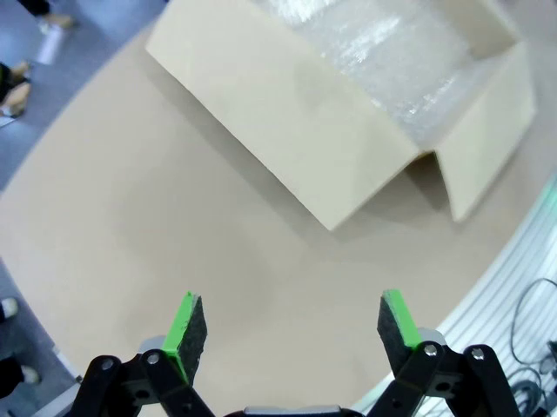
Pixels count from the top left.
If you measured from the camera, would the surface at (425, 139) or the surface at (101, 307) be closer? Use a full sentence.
Out of the surface at (425, 139) and the surface at (101, 307), closest to the camera is the surface at (425, 139).
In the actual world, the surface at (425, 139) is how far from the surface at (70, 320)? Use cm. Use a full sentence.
Measured point to point, the surface at (425, 139) and the surface at (70, 320) are 52.2 centimeters apart.
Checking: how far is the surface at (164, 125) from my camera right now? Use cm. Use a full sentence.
The distance between the lens and the surface at (164, 125) is 37.9 centimeters.
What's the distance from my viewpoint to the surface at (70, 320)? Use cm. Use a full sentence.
The distance between the lens and the surface at (70, 320) is 37.1 centimeters.
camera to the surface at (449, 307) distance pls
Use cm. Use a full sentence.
In camera coordinates, the surface at (449, 307) has a depth of 36.5 centimeters.
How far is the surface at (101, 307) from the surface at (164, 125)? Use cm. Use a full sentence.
The 3D distance between the surface at (101, 307) and the surface at (164, 125) comes to 26.1 centimeters.
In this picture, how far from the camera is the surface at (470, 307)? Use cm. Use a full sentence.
The surface at (470, 307) is at a depth of 49.5 centimeters.
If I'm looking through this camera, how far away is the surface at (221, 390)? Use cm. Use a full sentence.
The surface at (221, 390) is at a depth of 36.5 centimeters.
